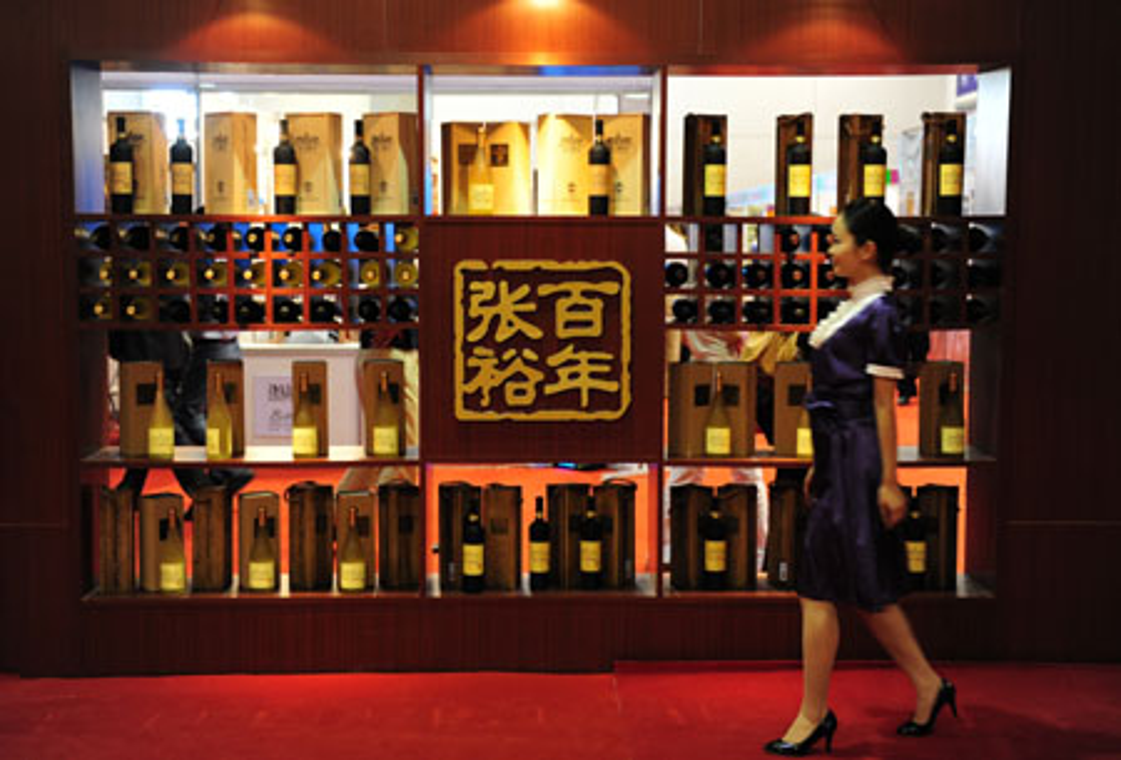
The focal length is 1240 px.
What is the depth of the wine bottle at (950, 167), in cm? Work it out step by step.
Edges: (951, 119), (949, 216)
Actual size ~ 32.8 cm
Size in the image = sqrt((951 - 949)**2 + (216 - 119)**2) = 97 px
Depth = focal length * actual size / size in the image = 1240 * 32.8 / 97 = 419.3 cm
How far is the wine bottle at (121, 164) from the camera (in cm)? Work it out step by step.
Edges: (120, 115), (123, 214)
Actual size ~ 33.0 cm
Size in the image = sqrt((123 - 120)**2 + (214 - 115)**2) = 99 px
Depth = focal length * actual size / size in the image = 1240 * 33.0 / 99 = 413.3 cm
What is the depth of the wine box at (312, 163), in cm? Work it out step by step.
Edges: (314, 112), (315, 215)
Actual size ~ 34.9 cm
Size in the image = sqrt((315 - 314)**2 + (215 - 112)**2) = 103 px
Depth = focal length * actual size / size in the image = 1240 * 34.9 / 103 = 420.2 cm
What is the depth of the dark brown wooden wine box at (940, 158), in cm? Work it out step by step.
Edges: (944, 112), (942, 216)
Actual size ~ 35.6 cm
Size in the image = sqrt((944 - 942)**2 + (216 - 112)**2) = 104 px
Depth = focal length * actual size / size in the image = 1240 * 35.6 / 104 = 424.5 cm
